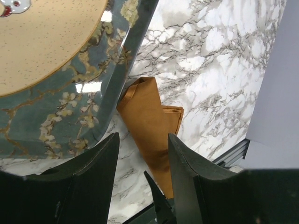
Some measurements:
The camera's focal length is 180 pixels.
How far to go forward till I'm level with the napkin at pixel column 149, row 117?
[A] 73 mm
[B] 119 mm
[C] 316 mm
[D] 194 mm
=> A
